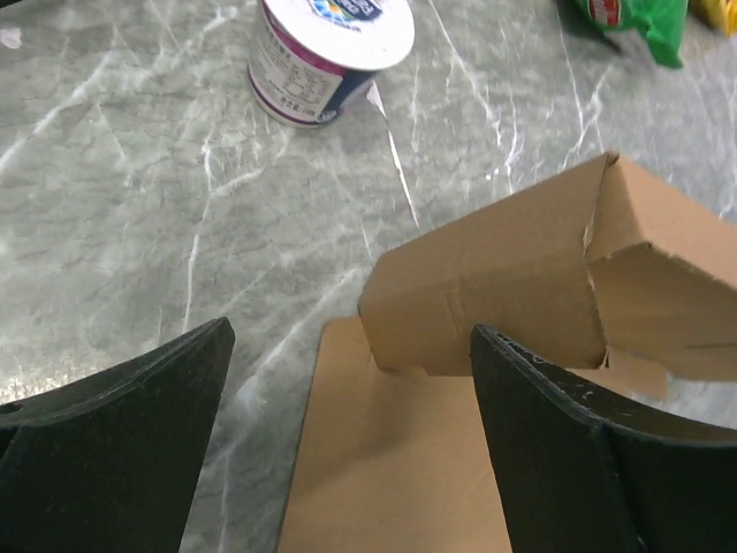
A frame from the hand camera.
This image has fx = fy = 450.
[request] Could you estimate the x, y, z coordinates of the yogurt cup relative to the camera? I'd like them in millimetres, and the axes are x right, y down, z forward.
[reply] (-19, -91, 178)
